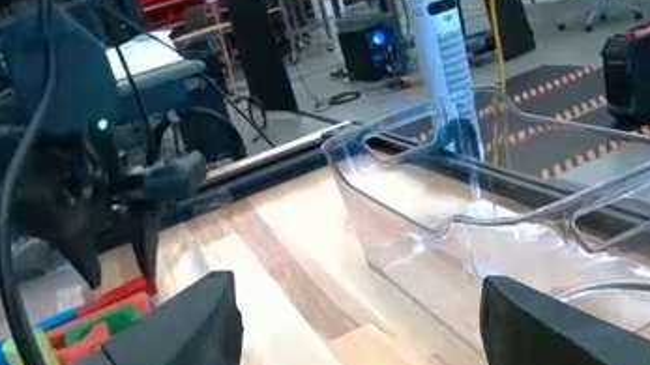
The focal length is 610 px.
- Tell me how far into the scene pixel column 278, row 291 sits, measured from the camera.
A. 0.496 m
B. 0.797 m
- A
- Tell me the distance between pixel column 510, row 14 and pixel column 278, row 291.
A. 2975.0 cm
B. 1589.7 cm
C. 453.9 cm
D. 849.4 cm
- C
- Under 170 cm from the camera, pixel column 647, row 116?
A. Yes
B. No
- B
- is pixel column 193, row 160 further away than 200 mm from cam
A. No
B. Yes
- B
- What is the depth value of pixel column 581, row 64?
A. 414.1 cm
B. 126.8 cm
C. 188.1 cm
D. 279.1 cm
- A
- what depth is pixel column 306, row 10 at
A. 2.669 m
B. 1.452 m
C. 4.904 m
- C
